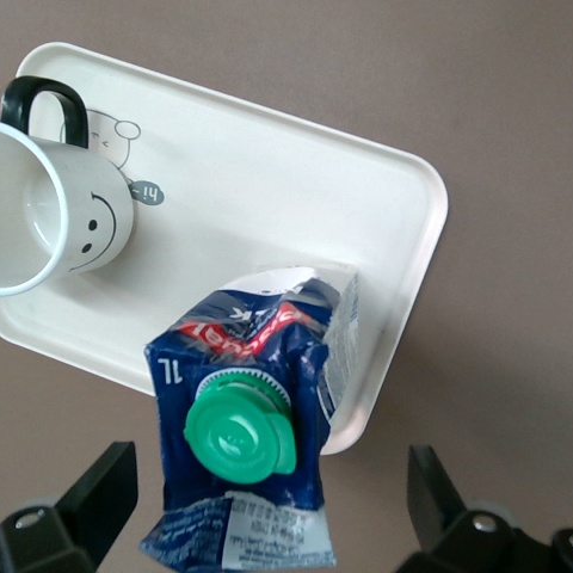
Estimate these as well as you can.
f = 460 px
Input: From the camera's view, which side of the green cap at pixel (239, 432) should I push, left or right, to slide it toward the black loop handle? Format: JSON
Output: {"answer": "right"}
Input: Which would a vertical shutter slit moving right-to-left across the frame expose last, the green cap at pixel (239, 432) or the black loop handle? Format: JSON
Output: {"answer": "the black loop handle"}
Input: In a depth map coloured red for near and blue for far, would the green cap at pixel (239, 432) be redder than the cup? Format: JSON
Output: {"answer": "yes"}
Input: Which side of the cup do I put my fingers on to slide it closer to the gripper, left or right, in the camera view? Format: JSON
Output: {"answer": "left"}
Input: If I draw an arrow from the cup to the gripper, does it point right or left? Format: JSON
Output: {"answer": "right"}
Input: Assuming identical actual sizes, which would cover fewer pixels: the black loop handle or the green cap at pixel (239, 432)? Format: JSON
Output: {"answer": "the black loop handle"}
